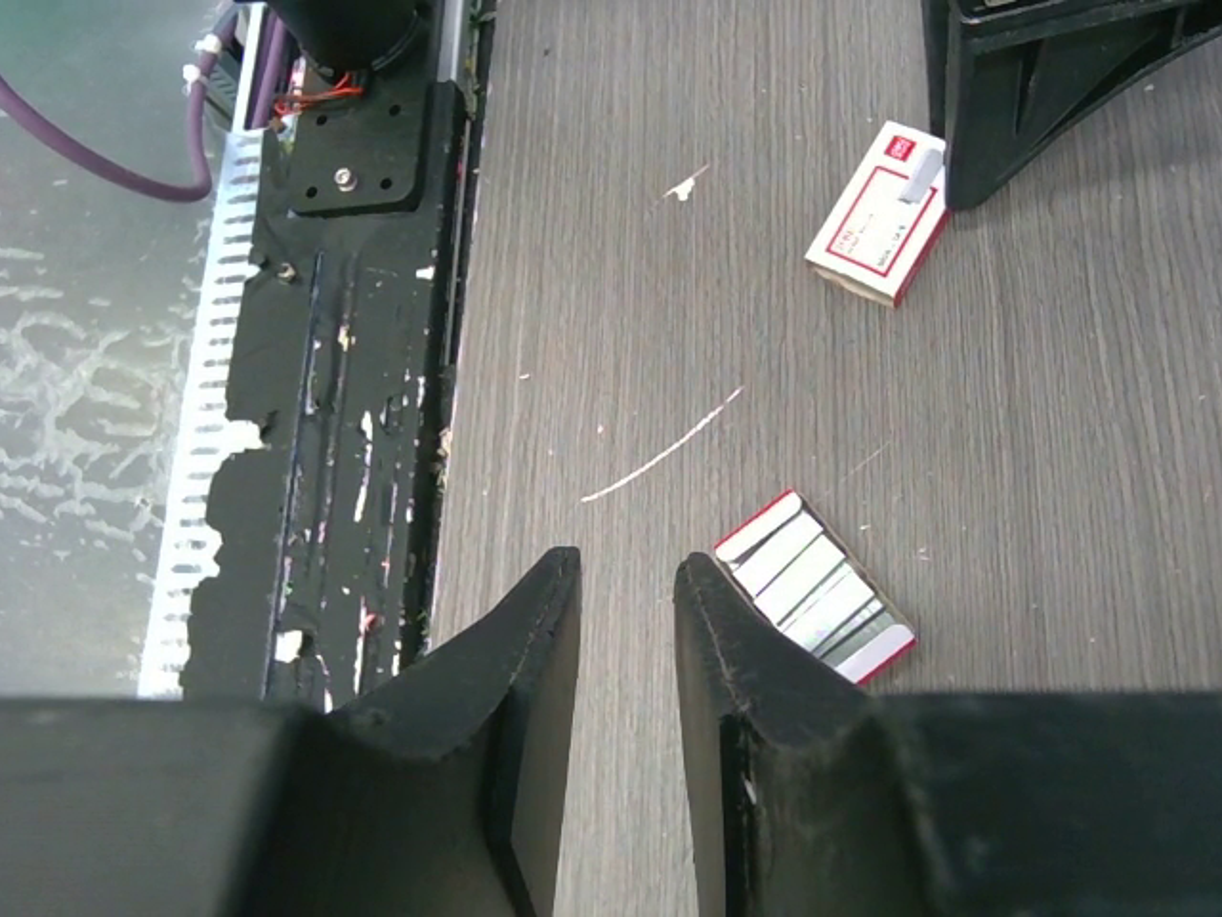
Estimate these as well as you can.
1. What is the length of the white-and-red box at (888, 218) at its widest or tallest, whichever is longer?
Measured along its longest side, the white-and-red box at (888, 218) is about 7.0 cm.
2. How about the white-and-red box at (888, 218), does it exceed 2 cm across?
Yep.
